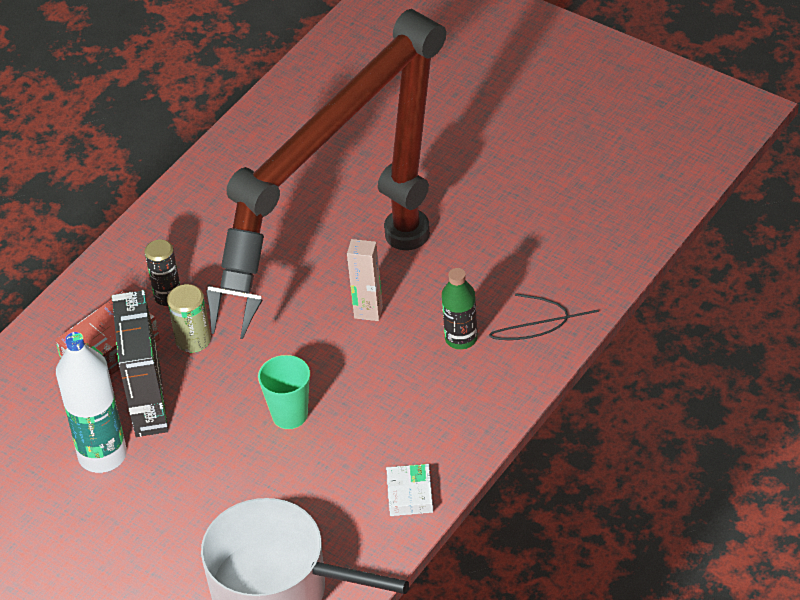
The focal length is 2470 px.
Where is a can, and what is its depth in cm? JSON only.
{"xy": [189, 318], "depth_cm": 446.8}
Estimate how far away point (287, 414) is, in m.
4.368
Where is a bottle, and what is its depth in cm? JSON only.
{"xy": [90, 406], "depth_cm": 423.4}
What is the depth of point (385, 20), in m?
5.119
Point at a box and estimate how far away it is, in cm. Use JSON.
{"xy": [409, 490], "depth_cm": 426.6}
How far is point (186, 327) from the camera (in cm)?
448.6
